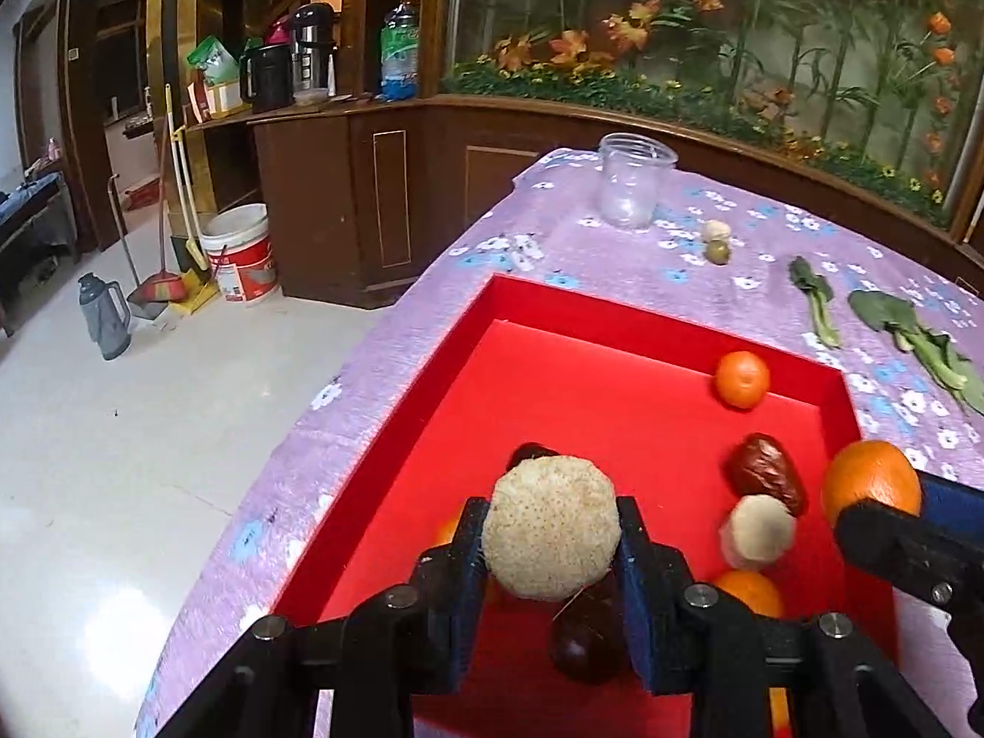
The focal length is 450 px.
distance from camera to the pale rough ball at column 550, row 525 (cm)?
9.5 cm

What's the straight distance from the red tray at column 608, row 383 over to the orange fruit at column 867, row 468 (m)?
0.168 m

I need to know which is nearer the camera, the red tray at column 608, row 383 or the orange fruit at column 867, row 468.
The orange fruit

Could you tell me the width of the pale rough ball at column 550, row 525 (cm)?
3.1 cm

